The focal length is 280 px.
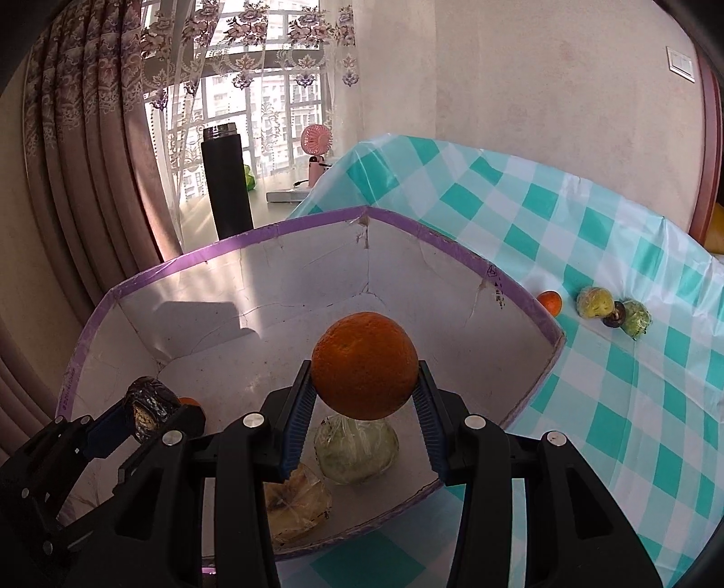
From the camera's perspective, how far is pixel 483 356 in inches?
8.52

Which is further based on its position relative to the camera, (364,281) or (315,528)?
(364,281)

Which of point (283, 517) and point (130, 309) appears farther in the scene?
point (130, 309)

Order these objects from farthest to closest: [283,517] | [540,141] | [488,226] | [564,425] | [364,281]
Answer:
1. [540,141]
2. [488,226]
3. [364,281]
4. [564,425]
5. [283,517]

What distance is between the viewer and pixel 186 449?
0.203ft

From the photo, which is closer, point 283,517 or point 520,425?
point 283,517

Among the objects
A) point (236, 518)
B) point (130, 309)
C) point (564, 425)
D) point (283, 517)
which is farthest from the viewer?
point (130, 309)

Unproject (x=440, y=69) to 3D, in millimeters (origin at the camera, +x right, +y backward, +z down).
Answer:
(223, -582, -674)

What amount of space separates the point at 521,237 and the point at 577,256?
112mm

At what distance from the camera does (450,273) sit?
23.5 cm

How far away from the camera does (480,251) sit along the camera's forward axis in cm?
35.2

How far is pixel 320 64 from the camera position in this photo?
76.0cm

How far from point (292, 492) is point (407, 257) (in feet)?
0.770

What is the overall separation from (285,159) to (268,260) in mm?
913

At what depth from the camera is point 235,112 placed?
0.743 metres

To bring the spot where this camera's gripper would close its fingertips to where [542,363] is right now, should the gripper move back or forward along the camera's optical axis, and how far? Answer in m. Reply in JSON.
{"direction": "forward", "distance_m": 0.021}

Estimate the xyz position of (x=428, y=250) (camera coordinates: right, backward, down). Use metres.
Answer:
(0.060, -0.252, -0.047)

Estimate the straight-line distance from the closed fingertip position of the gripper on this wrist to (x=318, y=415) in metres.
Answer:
0.128

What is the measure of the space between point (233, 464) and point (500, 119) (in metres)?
1.046

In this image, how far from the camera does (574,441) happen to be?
0.592 ft

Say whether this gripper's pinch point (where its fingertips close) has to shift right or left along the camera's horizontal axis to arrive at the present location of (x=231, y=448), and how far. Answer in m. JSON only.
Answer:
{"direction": "left", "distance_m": 0.038}

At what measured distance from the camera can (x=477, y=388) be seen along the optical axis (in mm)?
227

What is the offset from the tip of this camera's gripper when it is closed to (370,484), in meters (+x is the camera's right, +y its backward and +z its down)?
(0.004, -0.051, 0.103)

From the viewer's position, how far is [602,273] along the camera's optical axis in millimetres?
333

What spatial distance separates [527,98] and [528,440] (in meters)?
0.976

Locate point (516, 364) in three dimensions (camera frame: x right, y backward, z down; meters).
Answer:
(0.112, -0.179, 0.047)

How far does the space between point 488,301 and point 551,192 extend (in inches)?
14.03
